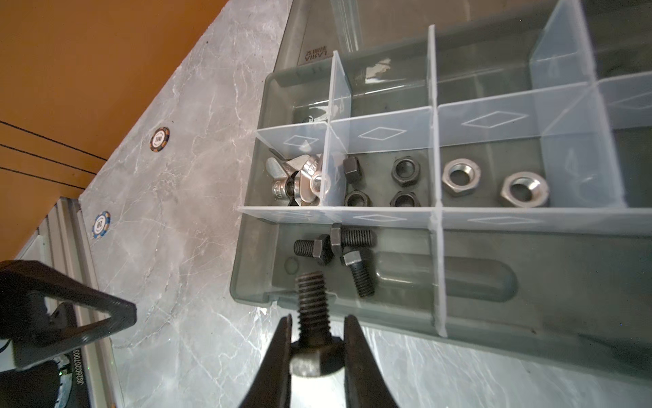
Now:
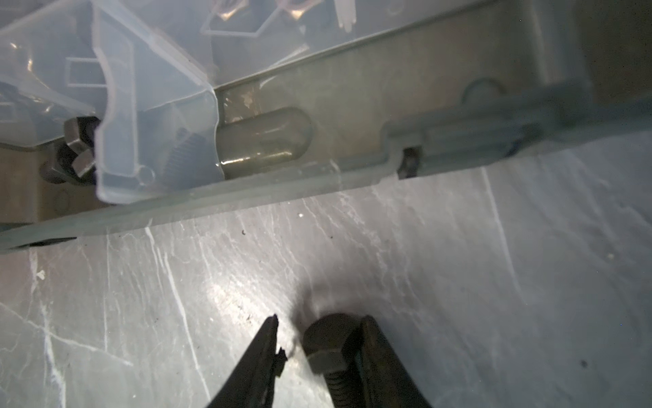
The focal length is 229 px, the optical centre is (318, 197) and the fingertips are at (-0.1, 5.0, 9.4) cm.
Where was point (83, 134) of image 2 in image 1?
[343, 240]
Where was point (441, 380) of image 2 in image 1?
out of view
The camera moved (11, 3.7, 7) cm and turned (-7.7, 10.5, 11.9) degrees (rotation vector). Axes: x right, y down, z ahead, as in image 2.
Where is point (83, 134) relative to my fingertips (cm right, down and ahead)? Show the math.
Match in image 1: (343, 240)
Lens distortion: small
Without the rotation = (343, 240) rotated by (7.7, -10.5, -11.9) degrees = (306, 207)
Shift in x = 306 - 83 = 223 px
Pixels from centre = 306 - 318 = -12 px
Depth = (focal length * move right - pixels from centre * move ahead) / shift = (229 * 11 - (-12) * 7) / 223 = (2519 - (-84)) / 223 = 2603 / 223 = 11.7 cm
Right of the camera ~ -12.1 cm
Down from the camera ~ -3.1 cm
From the fingertips = (right, down, depth) - fingertips = (-12.1, -3.1, 11.7) - (-0.1, 5.0, 9.4) = (-12.0, -8.1, 2.3) cm
Between the fingers? no
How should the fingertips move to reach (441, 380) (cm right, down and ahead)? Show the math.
Match in image 1: out of view, so can't triangulate
Depth ~ 9.0 cm
Right of the camera ~ 4.8 cm
Down from the camera ~ 6.7 cm
From the fingertips = (right, down, depth) - fingertips = (4.8, 6.7, 9.0) - (-0.1, 5.0, 9.4) = (4.9, 1.7, -0.4) cm
Between the fingers? maybe
